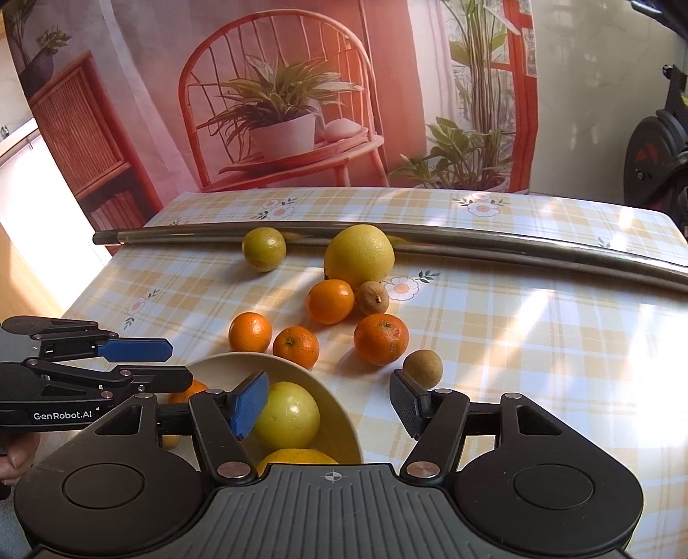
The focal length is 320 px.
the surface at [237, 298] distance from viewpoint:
32.0 cm
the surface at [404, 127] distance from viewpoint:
65.6 cm
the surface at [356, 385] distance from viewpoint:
22.5 cm
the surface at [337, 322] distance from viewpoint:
26.8 cm
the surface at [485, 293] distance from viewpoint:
25.2 cm
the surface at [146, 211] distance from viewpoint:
63.1 cm
